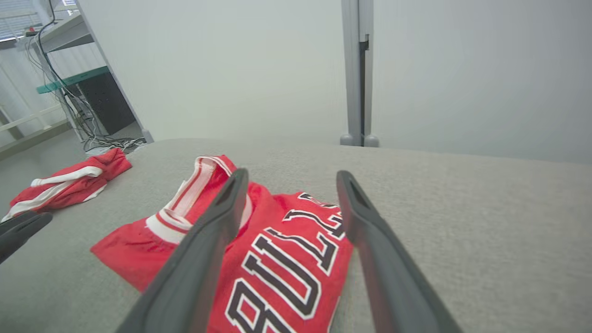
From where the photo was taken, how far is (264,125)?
0.762 m

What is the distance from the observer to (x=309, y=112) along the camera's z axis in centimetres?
67.1

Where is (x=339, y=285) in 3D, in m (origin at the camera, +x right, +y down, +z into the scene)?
(0.033, 0.089, 0.165)

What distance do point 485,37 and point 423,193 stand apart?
401 mm

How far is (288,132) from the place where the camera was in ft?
2.429

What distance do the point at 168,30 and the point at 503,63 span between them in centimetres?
89.4

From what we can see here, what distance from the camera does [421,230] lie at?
0.698 feet

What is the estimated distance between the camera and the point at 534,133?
471 millimetres

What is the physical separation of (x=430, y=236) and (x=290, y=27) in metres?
0.563

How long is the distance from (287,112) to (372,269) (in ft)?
2.173

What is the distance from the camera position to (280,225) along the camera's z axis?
0.194m

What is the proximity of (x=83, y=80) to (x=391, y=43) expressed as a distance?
193.3 centimetres

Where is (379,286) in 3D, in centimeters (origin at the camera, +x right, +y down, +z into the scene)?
(2.4, 3.5, 6.3)

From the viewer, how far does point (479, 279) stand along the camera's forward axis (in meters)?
0.167

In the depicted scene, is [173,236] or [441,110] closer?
[173,236]

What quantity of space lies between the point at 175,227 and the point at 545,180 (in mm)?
395

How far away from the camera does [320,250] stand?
17.1 cm

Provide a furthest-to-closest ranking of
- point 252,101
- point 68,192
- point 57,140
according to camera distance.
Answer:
point 57,140 → point 252,101 → point 68,192

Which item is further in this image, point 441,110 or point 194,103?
point 194,103

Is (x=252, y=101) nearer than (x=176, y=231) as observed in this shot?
No

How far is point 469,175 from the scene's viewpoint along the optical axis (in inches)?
10.76

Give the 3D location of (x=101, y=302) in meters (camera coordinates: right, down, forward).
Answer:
(-0.186, 0.134, 0.207)

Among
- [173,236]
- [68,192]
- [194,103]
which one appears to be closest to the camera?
[173,236]
